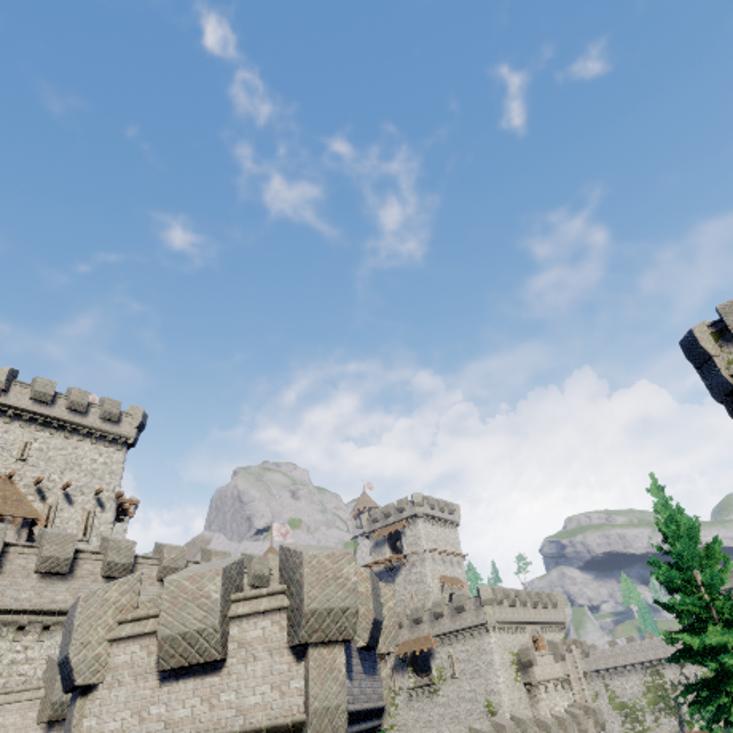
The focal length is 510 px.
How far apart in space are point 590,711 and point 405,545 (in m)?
30.8

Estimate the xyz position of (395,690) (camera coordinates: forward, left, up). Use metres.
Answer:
(60.11, -3.84, -37.44)

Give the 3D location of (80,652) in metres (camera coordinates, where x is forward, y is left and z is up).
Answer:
(11.89, 6.07, -6.16)

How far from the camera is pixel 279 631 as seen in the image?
454 inches

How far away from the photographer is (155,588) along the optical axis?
96.9 feet

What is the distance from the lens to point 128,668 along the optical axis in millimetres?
11874

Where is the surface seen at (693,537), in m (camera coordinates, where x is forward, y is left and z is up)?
(21.70, -14.74, -7.67)

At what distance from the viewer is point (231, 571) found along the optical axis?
12.5m

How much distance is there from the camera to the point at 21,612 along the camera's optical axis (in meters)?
24.9

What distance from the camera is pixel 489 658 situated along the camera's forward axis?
2121 inches

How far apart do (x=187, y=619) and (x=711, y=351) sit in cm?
2560

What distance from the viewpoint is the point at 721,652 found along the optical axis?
1962 centimetres

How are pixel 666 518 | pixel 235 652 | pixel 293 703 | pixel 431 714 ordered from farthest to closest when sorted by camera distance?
pixel 431 714
pixel 666 518
pixel 235 652
pixel 293 703

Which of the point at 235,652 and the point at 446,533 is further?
the point at 446,533

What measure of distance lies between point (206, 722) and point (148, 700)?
1414 millimetres

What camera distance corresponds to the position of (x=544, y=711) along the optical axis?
52865 millimetres

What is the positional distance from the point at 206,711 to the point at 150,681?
1.48 m

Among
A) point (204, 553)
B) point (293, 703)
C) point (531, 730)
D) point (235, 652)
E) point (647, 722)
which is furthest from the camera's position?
point (647, 722)

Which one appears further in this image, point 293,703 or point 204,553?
point 204,553

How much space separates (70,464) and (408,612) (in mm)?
46541

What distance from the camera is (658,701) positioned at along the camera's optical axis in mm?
69796

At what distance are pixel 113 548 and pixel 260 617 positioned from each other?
20119 mm

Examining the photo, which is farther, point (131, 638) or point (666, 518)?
point (666, 518)
